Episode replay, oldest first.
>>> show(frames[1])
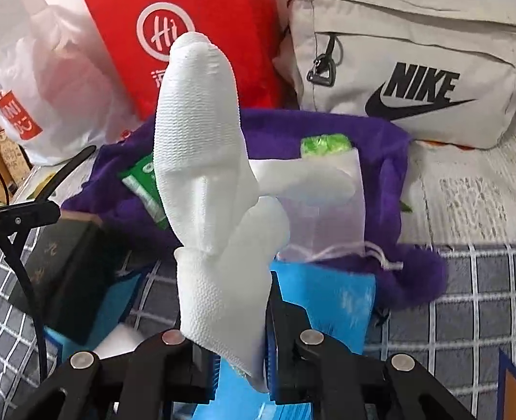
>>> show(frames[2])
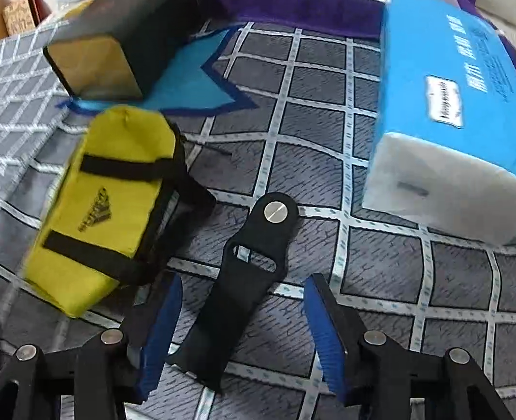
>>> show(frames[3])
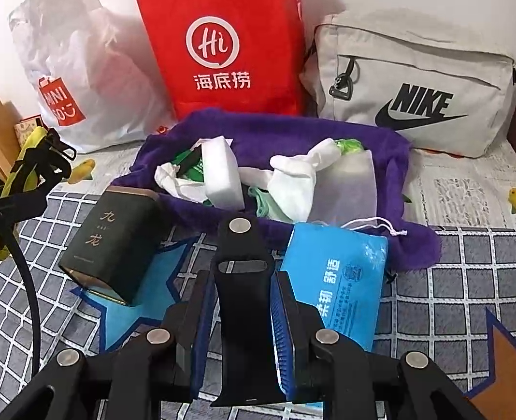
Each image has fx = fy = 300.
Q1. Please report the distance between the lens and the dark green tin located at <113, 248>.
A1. 27.3 cm

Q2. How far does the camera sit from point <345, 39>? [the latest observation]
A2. 36.2 cm

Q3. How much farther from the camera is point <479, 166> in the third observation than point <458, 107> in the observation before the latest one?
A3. 27.9 cm

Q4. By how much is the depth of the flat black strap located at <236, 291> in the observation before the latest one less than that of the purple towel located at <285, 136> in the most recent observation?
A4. 32.0 cm

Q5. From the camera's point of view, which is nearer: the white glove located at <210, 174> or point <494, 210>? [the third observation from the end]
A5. The white glove located at <210, 174>

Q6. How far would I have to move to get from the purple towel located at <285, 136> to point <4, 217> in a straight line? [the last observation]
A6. 38.7 cm

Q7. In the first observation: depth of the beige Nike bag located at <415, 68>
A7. 27.3 cm

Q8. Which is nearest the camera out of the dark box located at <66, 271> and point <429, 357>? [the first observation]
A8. Point <429, 357>

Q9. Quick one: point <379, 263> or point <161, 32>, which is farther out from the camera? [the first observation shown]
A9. Point <161, 32>

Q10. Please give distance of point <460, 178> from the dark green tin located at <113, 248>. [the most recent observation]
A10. 45.2 cm

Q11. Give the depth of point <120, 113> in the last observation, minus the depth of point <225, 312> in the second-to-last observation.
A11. 33.0 cm

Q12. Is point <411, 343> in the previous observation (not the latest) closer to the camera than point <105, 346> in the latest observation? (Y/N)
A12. Y

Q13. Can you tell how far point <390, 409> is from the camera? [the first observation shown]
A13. 5.7 cm

